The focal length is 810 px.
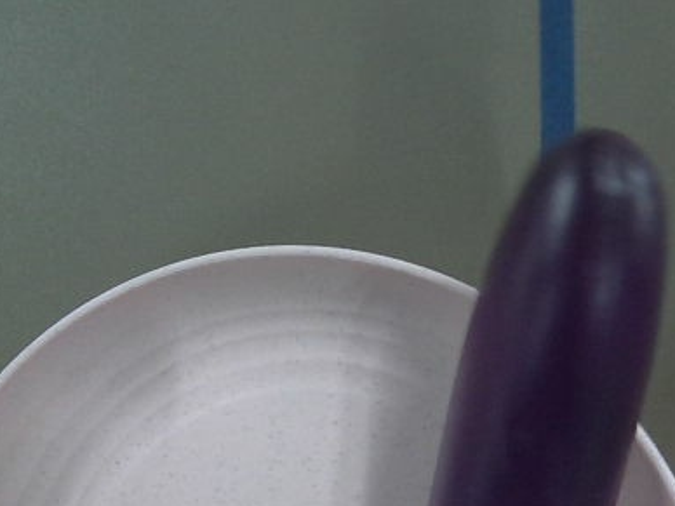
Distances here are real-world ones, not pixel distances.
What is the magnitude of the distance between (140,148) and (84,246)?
0.037m

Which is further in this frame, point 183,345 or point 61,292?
point 61,292

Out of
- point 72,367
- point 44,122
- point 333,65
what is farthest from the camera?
point 44,122

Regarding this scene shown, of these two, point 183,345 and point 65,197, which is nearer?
point 183,345

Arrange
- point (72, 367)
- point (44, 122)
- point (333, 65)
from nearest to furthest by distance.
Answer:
point (72, 367) → point (333, 65) → point (44, 122)

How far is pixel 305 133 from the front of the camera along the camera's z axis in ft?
0.842

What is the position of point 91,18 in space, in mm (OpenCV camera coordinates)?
(-81, -78, 280)

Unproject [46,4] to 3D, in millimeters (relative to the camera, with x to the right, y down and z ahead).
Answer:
(-98, -84, 285)

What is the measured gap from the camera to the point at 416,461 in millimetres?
229

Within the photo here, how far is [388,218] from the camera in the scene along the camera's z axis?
24.6 cm

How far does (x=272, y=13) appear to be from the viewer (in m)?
0.263

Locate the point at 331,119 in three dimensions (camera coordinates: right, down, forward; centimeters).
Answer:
(-0.2, -4.2, 25.5)

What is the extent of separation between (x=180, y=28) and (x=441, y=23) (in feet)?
0.281

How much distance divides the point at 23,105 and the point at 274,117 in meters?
0.088

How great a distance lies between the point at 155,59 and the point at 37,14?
4.7 centimetres

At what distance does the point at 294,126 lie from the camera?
0.258 meters

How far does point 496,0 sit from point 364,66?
1.77 inches

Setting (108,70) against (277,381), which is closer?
(277,381)

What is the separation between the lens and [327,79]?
257mm

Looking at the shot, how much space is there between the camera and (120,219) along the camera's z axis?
26.9 centimetres

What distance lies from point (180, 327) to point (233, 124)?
70 millimetres

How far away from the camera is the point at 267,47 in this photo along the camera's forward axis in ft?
0.862

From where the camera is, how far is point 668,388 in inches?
8.61
